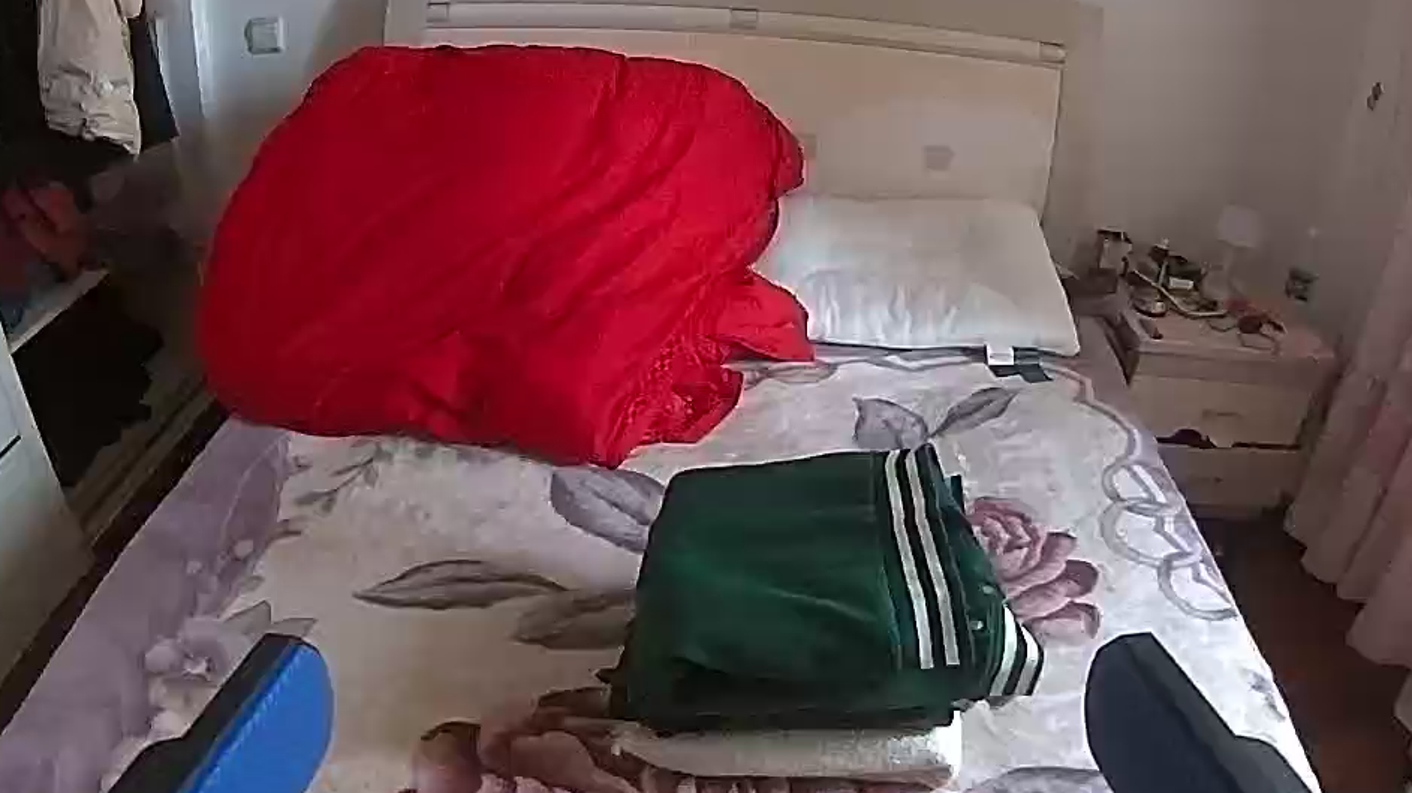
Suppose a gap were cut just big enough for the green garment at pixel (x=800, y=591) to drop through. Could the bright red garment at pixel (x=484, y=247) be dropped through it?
No.
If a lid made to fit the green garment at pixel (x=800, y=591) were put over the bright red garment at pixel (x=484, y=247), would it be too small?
Yes.
